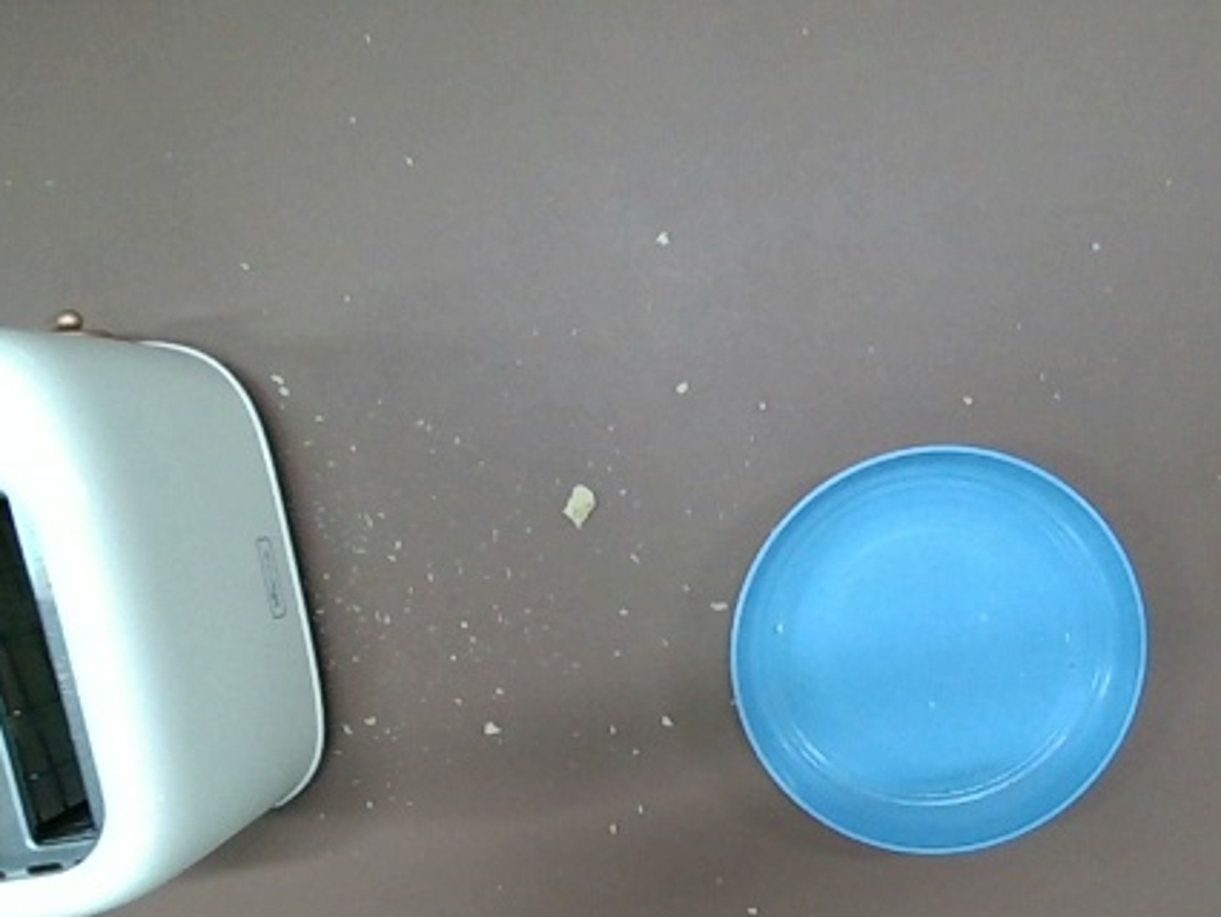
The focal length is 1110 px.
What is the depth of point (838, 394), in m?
0.534
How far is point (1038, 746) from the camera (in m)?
0.555
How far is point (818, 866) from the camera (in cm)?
57.2
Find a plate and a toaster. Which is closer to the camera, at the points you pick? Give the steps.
Plate: at (941, 637), depth ≈ 54.7 cm
Toaster: at (75, 494), depth ≈ 38.7 cm
Compare the depths: 38.7 < 54.7
Closer: toaster
